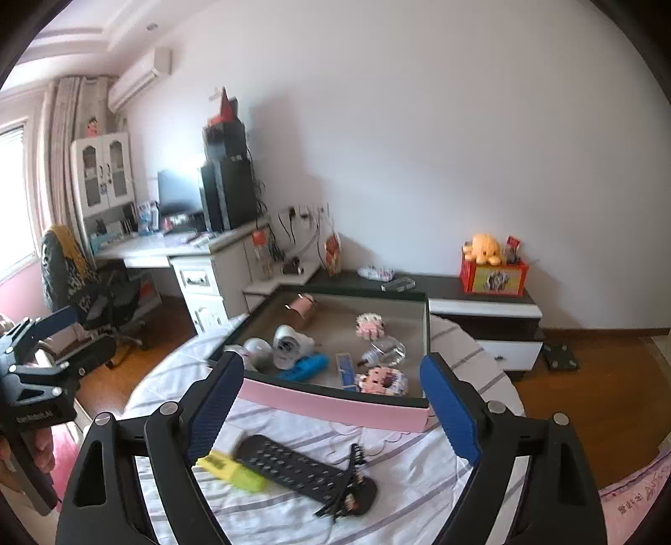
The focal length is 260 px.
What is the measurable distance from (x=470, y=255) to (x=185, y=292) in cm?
139.8

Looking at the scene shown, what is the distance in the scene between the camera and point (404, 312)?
0.432m

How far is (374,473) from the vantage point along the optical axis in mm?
202

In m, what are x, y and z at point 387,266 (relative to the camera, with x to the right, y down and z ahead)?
(0.311, -0.113, 1.374)

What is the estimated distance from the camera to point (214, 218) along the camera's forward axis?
46.12 inches

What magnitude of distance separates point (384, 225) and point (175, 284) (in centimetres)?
182.9

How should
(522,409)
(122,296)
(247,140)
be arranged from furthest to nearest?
(122,296) > (247,140) > (522,409)

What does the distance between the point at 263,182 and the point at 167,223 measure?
912 mm

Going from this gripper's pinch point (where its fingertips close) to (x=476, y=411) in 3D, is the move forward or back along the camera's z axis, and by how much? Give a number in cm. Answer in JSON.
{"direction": "back", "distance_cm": 6.3}

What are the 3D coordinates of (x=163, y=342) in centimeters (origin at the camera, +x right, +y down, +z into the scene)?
(-120.4, 39.9, 156.1)

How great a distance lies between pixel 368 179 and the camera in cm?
121.0

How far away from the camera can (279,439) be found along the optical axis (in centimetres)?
24.9

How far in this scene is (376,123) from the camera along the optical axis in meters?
1.074

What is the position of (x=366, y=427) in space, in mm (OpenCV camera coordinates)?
(41, 157, 258)

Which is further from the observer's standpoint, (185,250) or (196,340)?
(185,250)

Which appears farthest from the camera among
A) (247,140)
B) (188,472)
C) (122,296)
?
(122,296)

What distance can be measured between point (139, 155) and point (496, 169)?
257.3 cm

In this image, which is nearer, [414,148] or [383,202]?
[414,148]

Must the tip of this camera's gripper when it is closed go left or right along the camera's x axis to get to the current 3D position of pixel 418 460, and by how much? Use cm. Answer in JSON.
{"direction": "right", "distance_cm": 8.8}

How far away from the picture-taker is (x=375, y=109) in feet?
3.414

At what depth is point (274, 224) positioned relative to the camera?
1.450m

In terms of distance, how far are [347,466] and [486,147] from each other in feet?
4.460

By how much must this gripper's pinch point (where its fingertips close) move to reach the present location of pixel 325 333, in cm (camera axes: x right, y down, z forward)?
(-0.9, 3.8, 29.2)

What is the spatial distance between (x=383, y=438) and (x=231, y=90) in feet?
5.837

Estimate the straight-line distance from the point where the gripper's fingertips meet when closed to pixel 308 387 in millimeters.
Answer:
146

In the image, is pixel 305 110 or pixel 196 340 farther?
pixel 305 110

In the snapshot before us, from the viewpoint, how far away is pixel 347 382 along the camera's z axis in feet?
0.988
